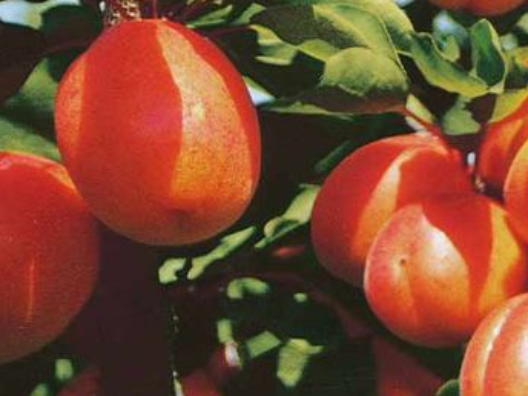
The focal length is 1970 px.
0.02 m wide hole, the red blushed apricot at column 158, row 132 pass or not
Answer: No
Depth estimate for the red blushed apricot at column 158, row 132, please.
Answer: 0.478 m
